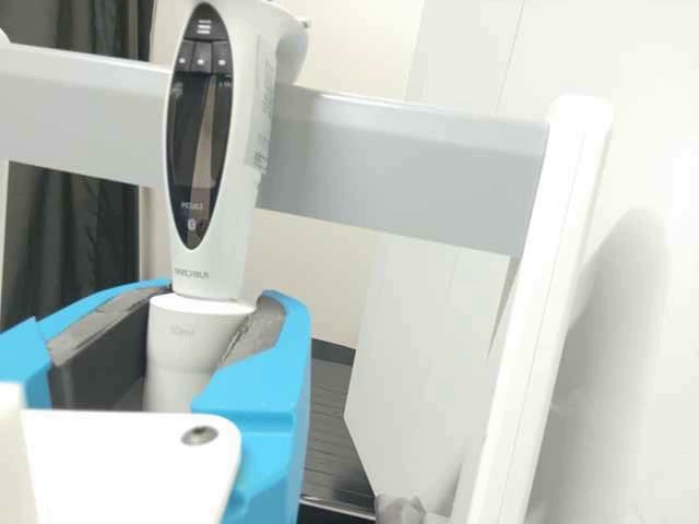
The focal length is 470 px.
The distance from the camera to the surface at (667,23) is 193 millimetres.
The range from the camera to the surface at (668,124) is 192 millimetres.
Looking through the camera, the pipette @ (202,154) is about 116 millimetres away.
